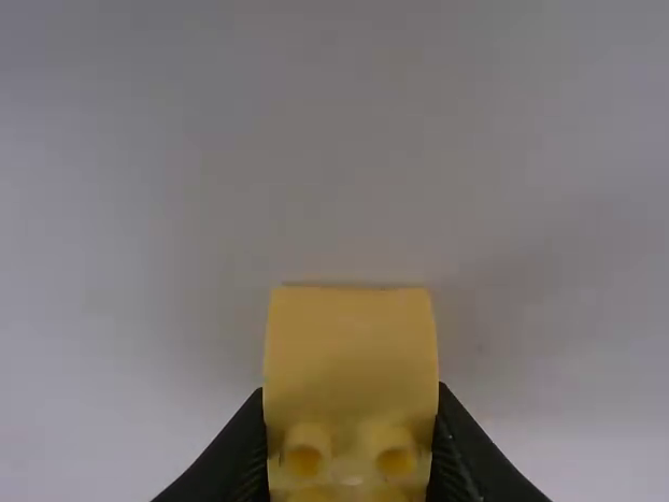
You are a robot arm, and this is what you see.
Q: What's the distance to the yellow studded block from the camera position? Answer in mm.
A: 76 mm
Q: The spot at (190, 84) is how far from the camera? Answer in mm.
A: 73 mm
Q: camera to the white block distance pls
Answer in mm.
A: no white block in this image
